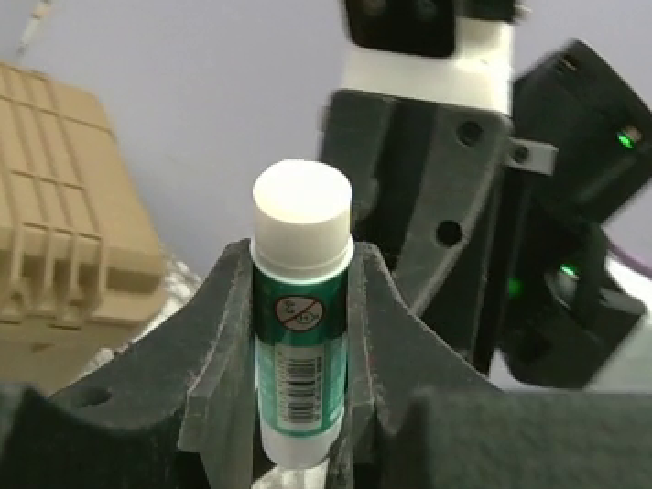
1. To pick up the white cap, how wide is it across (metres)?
around 0.017 m
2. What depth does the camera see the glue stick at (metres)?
around 0.123 m
